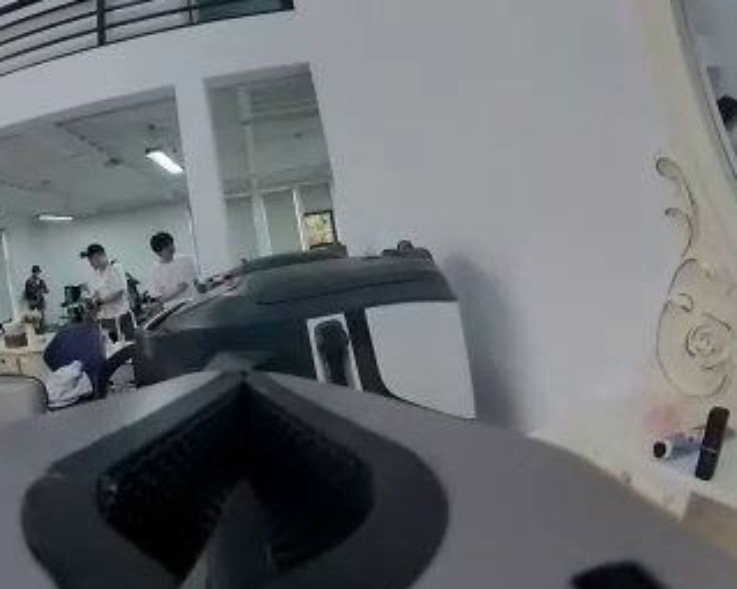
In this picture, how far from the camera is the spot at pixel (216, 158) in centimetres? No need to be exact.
199
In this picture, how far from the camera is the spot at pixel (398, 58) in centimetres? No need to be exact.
98
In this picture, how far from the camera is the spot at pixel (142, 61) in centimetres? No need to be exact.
168
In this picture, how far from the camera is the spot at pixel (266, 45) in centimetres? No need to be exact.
194
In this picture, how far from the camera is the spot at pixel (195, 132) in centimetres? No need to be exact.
190
